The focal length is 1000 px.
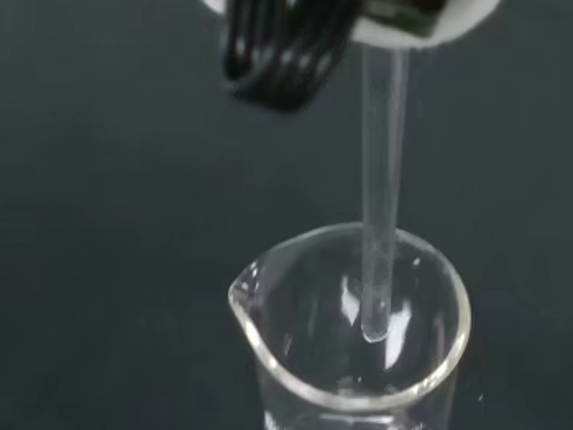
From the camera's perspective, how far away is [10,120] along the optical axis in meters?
0.518

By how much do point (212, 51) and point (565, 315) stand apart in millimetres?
238

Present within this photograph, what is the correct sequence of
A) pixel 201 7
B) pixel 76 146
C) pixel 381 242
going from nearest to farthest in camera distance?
pixel 381 242
pixel 76 146
pixel 201 7

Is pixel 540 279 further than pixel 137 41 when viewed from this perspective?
No

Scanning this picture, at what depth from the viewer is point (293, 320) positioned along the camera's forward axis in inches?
13.50

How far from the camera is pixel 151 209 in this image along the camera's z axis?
473 mm

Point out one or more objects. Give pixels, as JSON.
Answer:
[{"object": "beaker", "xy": [352, 378]}, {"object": "rod", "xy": [378, 199]}]

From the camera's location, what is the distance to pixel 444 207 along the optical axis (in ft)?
1.530

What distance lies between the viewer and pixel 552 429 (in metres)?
0.389

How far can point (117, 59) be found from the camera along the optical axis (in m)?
0.546

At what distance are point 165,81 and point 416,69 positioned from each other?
131 millimetres

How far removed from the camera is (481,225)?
0.458 metres

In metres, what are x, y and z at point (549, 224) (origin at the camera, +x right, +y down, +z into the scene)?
(0.118, 0.004, 0.457)

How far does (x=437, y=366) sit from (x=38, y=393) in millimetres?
188

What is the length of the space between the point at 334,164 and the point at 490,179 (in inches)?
2.90

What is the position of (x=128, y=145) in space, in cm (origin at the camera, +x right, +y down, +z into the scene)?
(-7.9, -3.5, 50.2)

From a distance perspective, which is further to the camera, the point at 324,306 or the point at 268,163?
the point at 268,163

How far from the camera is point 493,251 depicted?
1.469ft
